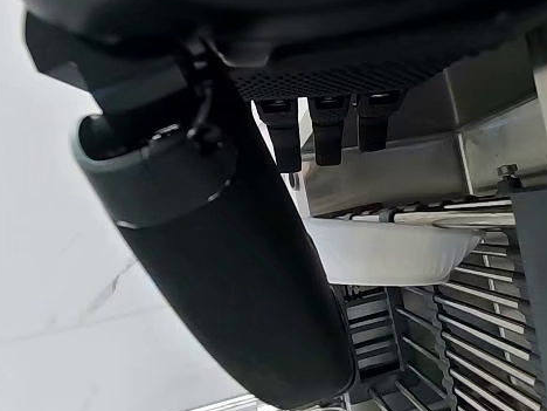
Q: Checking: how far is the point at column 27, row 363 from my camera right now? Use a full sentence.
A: The range from the camera to the point at column 27, row 363 is 490 millimeters.
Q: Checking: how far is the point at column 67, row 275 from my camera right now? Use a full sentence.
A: The range from the camera to the point at column 67, row 275 is 511 millimeters.
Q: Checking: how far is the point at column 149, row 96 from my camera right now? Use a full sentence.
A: The range from the camera to the point at column 149, row 96 is 54 millimeters.
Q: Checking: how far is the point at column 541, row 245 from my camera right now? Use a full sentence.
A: The range from the camera to the point at column 541, row 245 is 94 millimeters.
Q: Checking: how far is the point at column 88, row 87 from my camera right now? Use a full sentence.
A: The range from the camera to the point at column 88, row 87 is 53 millimeters.
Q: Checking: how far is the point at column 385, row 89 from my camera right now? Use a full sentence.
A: The range from the camera to the point at column 385, row 89 is 85 millimeters.
